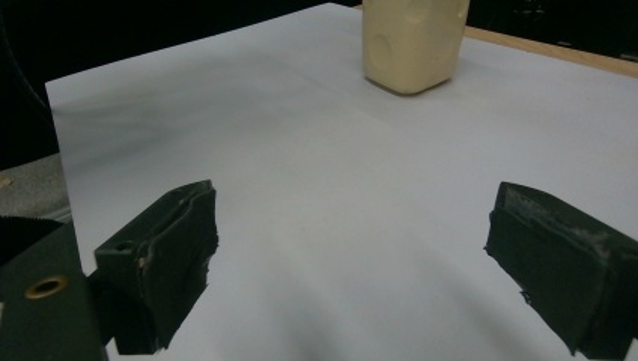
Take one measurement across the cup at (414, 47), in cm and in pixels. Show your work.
Physical size: about 9.5 cm
Edges: (363, 47), (459, 47)
Size in pixels = 459 - 363 = 96 px
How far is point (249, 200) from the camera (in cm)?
24.3
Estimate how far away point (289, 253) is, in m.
0.20
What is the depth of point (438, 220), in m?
0.21
